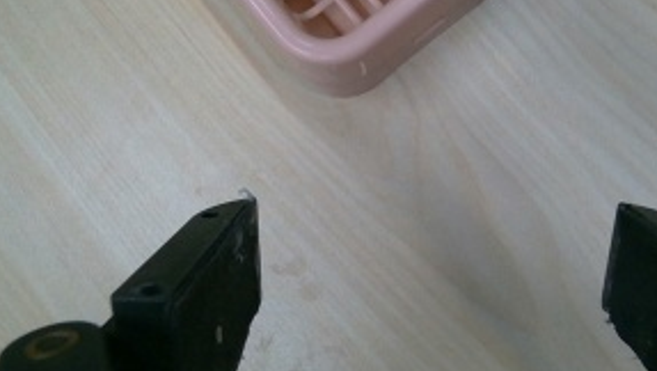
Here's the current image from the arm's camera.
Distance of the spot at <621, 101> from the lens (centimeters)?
16.1 cm or so.
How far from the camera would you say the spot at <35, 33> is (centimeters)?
Roughly 20.3 cm.
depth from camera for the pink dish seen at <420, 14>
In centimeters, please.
Roughly 14.8 cm from the viewpoint.
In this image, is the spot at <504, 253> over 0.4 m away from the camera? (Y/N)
N
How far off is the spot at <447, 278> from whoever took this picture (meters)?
That's 0.168 m.
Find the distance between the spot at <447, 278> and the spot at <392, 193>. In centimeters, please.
About 3.5 cm apart.
